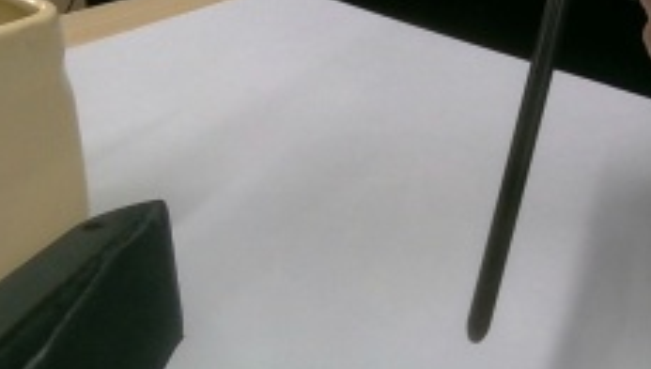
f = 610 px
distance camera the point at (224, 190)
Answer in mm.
Roughly 344 millimeters.
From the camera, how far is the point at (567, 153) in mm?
Roughly 411 millimeters.
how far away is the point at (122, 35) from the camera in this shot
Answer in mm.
Roughly 501 millimeters.
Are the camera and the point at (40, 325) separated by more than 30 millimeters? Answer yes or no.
Yes.
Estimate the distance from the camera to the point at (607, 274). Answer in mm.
Roughly 308 millimeters.
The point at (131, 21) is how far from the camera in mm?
Roughly 571 millimeters.
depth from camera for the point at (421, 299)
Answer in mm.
Roughly 285 millimeters.
